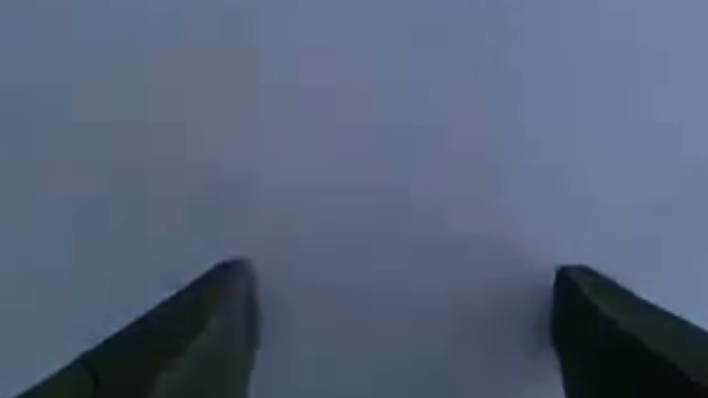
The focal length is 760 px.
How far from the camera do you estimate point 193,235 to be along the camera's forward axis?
109mm

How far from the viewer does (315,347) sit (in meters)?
0.107

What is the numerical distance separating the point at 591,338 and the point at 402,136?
3.8cm

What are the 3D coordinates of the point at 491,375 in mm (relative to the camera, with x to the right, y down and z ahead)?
(19, 24, 107)

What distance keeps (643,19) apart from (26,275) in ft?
0.319

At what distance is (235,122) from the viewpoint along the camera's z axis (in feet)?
0.364

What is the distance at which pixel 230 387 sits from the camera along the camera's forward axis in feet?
0.296

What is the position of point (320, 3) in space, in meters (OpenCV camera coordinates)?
(-0.005, -0.030, 0.114)

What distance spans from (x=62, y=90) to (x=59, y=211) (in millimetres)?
18

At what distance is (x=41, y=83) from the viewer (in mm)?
111

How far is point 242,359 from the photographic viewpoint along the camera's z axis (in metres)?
0.097

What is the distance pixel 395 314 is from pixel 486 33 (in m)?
0.044

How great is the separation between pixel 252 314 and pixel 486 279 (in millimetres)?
33

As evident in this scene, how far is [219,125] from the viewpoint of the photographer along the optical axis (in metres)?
0.111

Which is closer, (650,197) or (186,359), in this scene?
(186,359)

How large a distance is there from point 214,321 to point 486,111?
0.168ft

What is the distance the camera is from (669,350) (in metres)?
0.079

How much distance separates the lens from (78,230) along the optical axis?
109 millimetres

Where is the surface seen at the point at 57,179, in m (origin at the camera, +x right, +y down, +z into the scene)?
(-0.043, -0.003, 0.109)

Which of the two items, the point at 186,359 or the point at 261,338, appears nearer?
the point at 186,359
